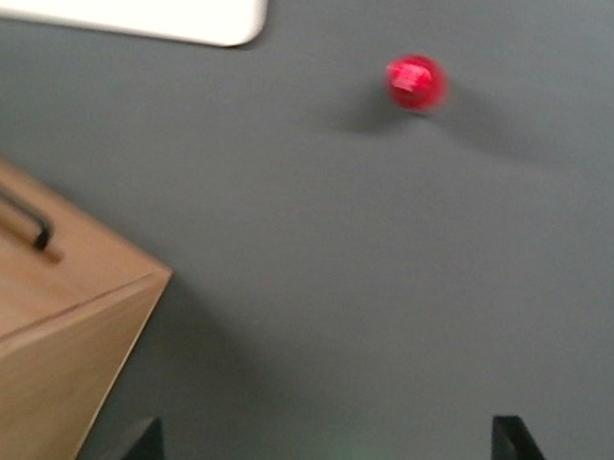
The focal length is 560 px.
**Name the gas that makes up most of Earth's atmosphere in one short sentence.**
Nitrogen makes up most of Earth's atmosphere.

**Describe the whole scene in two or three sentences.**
A plain grey surface fills most of the view, with a small shiny red object resting on it towards the top right. A wooden box-like piece with a dark handle is at the left, and the rounded corner of a white object shows at the top left. The dark tips of a gripper are just visible along the bottom edge.

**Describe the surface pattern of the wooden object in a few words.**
Light brown, faint wood grain

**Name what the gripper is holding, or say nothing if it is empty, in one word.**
Nothing

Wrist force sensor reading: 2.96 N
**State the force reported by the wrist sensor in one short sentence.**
The wrist sensor reports a force of 2.96 N.

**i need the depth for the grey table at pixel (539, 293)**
~24.6 inches

